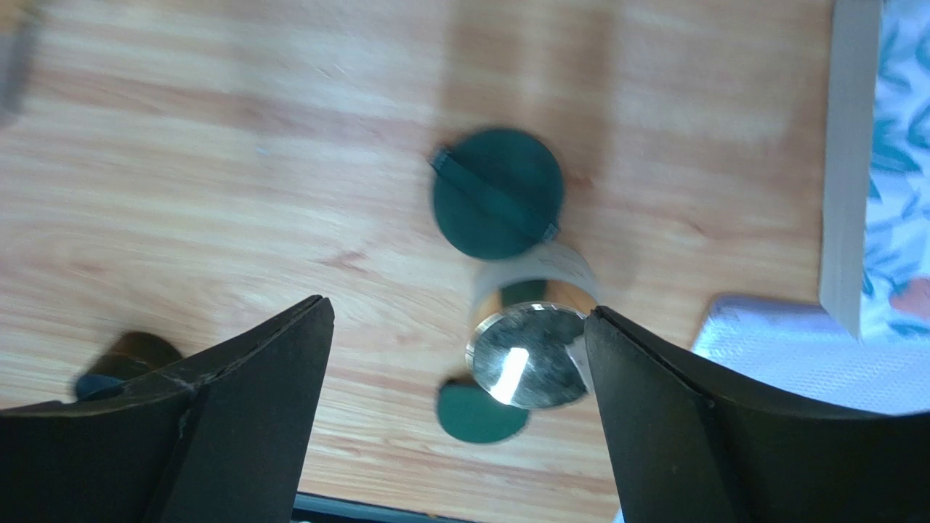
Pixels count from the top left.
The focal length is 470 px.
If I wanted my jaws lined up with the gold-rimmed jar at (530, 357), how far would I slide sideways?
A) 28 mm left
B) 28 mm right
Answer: B
